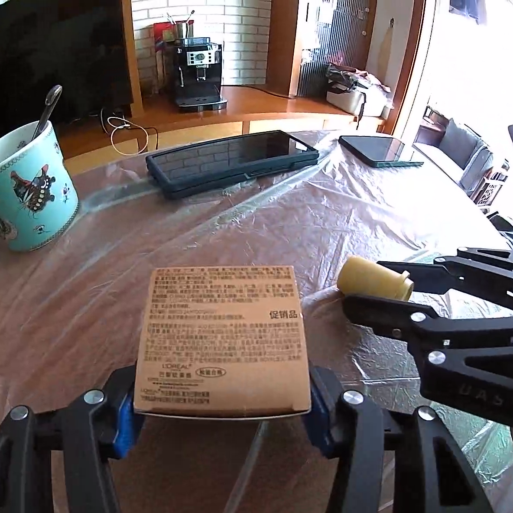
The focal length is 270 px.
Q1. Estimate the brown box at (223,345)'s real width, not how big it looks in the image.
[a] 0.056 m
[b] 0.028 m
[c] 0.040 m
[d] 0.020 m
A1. a

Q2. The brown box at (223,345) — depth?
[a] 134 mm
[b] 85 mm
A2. b

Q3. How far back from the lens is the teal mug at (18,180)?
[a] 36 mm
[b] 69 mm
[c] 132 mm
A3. c

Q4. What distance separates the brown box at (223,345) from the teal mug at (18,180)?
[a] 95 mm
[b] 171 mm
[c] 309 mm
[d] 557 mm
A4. b

